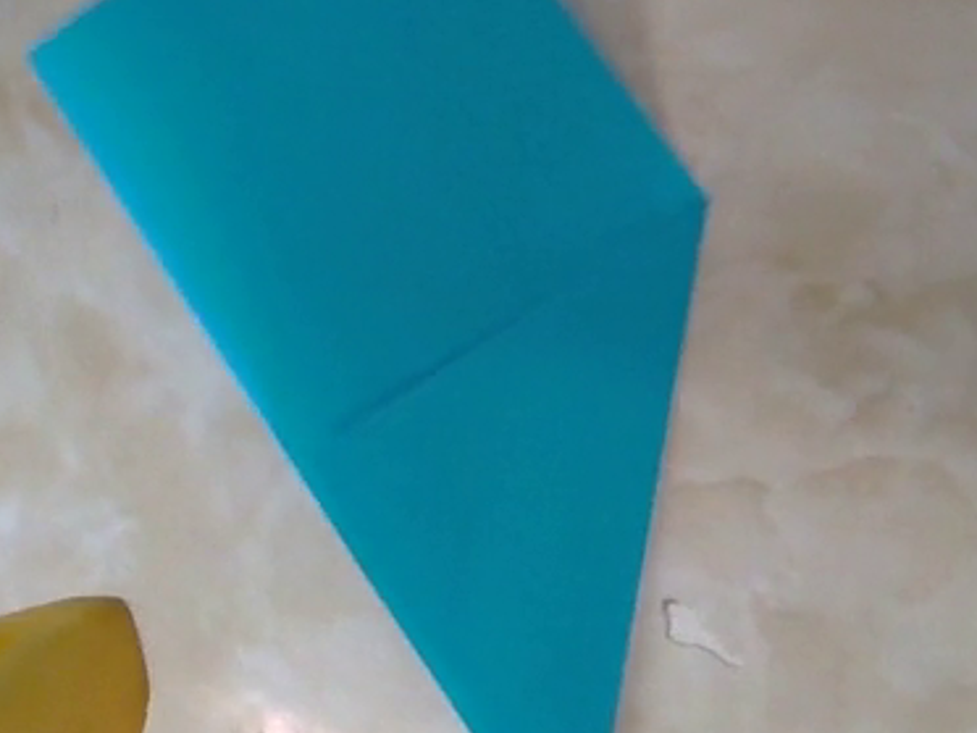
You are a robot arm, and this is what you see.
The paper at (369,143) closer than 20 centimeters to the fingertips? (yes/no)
yes

